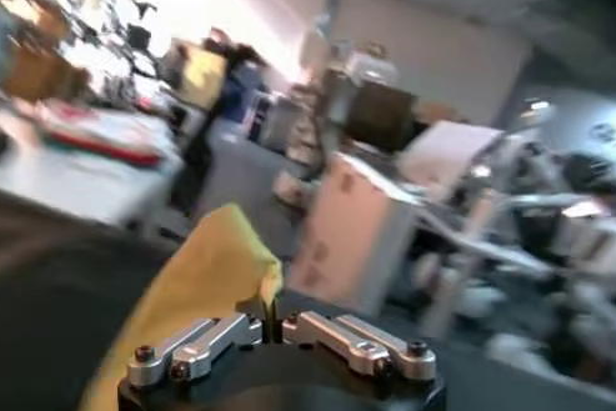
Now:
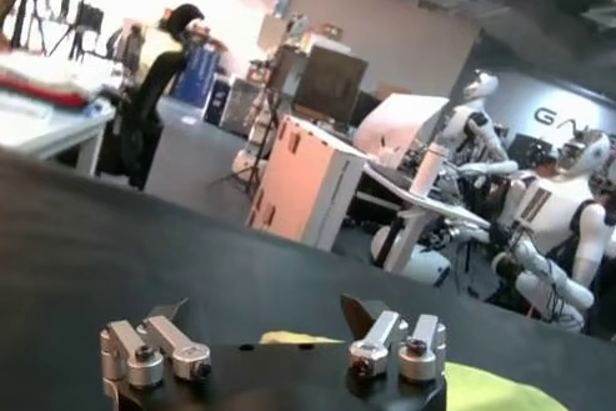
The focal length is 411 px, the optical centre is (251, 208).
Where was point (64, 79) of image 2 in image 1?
[139, 137]
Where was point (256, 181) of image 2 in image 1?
[301, 208]
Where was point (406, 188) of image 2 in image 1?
[458, 229]
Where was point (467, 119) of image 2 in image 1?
[521, 149]
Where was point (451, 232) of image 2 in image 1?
[505, 269]
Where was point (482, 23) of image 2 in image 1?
[536, 40]
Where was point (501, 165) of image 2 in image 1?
[557, 197]
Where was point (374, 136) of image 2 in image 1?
[422, 167]
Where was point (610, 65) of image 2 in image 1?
out of view
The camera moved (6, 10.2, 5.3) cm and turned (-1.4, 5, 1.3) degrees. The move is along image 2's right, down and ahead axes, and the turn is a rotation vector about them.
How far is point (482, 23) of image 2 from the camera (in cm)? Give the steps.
Match in image 1: (536, 40)
Lens distortion: small
Without the rotation = (536, 40) rotated by (1.4, -5, -1.3) degrees = (485, 32)
Shift in y = 32 - 23 = 9 px, too small to triangulate
Depth ≈ 668.7 cm
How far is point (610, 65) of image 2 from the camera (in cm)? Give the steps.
Match in image 1: out of view, so can't triangulate
Depth ≈ 618.3 cm
